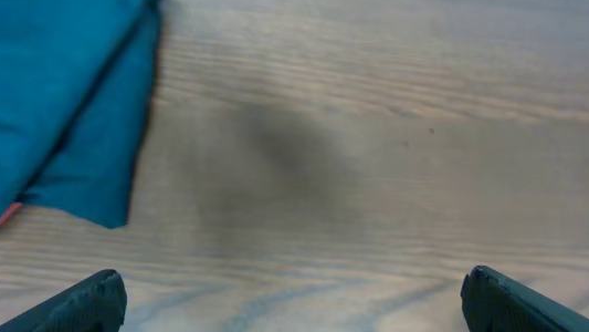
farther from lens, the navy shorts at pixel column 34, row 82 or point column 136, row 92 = Point column 136, row 92.
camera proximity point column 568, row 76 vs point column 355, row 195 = Point column 355, row 195.
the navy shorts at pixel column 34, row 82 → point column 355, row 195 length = 29.0 centimeters.
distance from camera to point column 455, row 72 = 44.4 centimeters.
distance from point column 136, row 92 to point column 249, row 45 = 14.7 centimeters.
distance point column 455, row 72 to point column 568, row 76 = 16.2 centimeters.
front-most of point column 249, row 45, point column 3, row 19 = Point column 3, row 19.
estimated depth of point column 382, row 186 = 37.3 centimeters.
